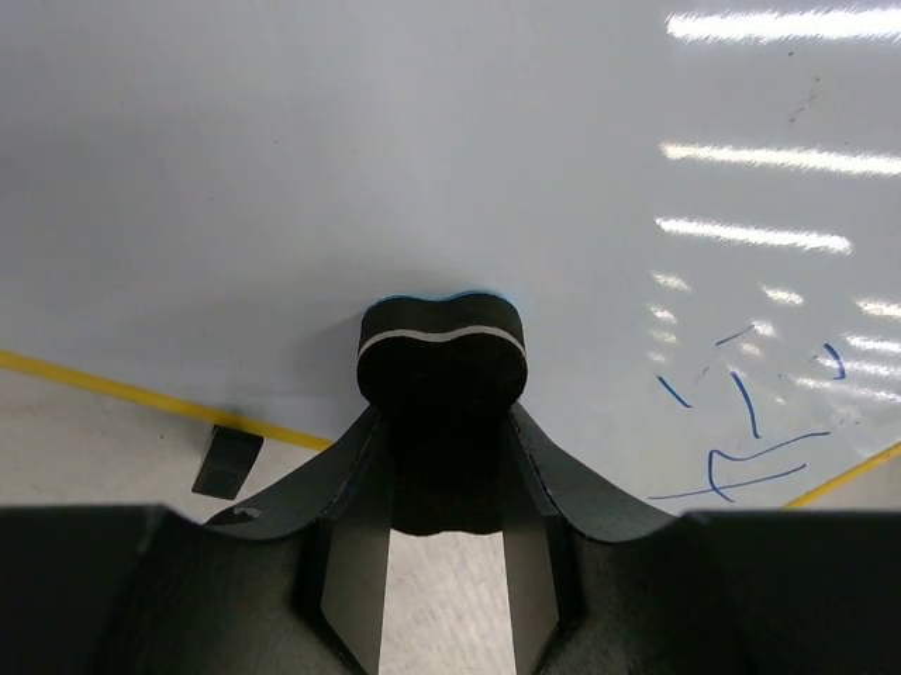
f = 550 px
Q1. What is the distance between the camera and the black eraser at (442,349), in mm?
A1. 116

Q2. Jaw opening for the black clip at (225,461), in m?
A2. 0.013

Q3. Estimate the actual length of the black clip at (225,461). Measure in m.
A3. 0.021

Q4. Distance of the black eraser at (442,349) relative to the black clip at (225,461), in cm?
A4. 8.3

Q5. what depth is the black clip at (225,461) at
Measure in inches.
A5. 6.2

